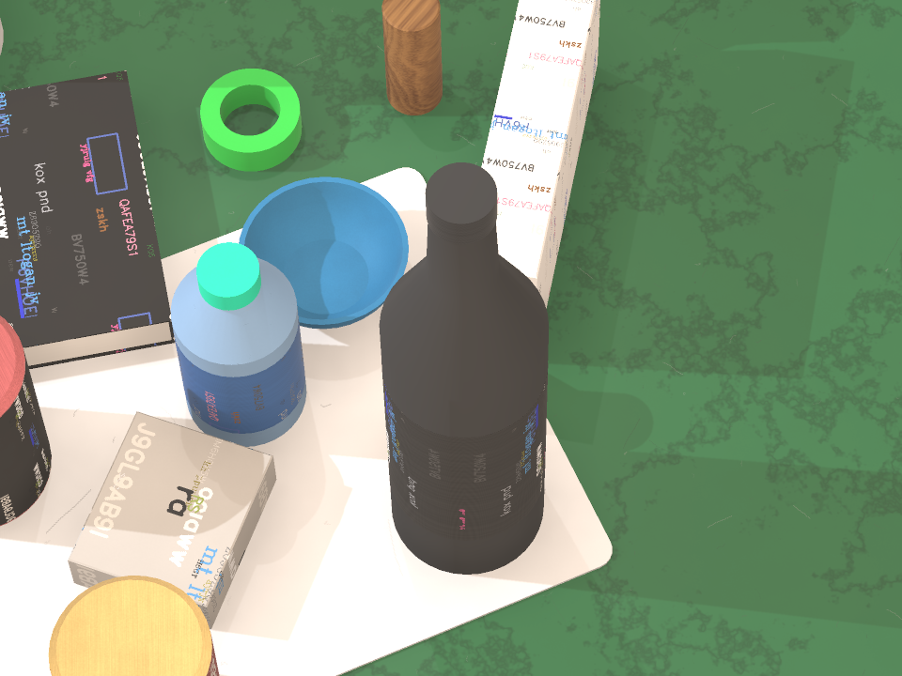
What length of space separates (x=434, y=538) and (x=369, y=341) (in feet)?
0.45

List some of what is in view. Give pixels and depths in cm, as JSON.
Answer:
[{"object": "bowl", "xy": [330, 247], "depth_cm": 166.8}]

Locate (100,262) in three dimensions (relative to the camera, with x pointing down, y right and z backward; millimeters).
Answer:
(-39, -180, -1643)

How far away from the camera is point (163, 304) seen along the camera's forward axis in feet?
5.35

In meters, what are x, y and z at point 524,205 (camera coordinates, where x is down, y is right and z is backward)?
(-0.066, 0.036, -1.583)

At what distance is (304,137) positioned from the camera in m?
1.71

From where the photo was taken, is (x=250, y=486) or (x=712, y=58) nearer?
(x=250, y=486)

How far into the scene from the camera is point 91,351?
1.64m

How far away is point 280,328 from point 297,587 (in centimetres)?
13.3

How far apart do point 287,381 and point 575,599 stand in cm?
17.8

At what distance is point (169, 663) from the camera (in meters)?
1.44

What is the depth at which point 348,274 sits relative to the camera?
5.448 feet

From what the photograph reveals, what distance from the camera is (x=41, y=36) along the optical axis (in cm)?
174.1

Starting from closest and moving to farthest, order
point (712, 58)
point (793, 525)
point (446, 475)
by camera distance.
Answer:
point (446, 475)
point (793, 525)
point (712, 58)

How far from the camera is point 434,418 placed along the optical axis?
1439 mm

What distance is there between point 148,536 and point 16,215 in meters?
0.20

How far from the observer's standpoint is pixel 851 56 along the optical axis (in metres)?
1.73

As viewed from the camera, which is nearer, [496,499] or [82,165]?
[496,499]
